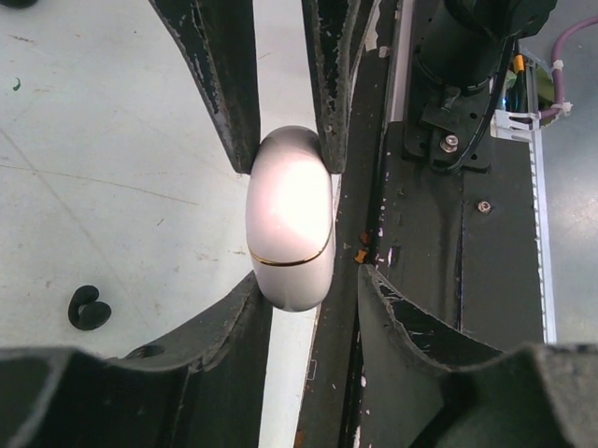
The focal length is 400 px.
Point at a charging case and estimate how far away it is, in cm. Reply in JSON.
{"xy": [288, 215], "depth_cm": 9.7}
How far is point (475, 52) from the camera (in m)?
0.29
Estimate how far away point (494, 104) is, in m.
0.31
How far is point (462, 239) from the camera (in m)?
0.29
